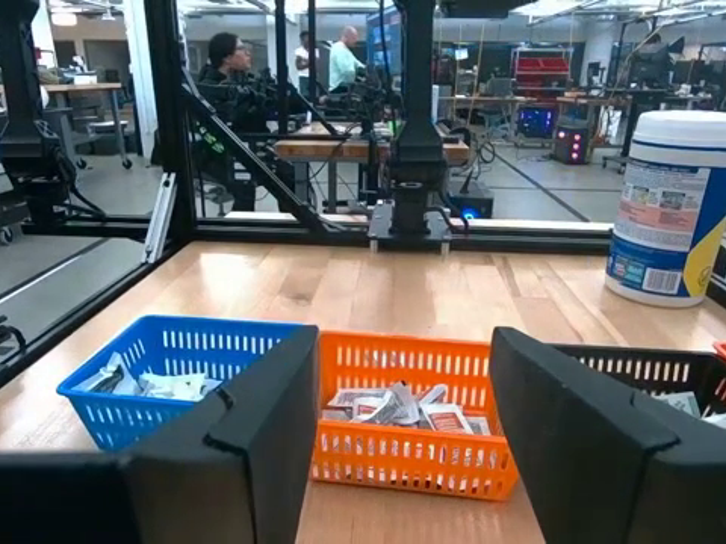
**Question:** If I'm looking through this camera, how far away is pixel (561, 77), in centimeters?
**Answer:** 400.4 centimeters.

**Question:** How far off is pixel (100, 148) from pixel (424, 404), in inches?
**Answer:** 175.5 inches.

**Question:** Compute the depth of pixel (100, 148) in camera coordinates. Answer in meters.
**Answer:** 4.046 meters.

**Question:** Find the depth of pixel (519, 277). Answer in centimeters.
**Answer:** 66.1 centimeters.

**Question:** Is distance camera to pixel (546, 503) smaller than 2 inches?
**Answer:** No.

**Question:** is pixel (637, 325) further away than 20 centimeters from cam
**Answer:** Yes.

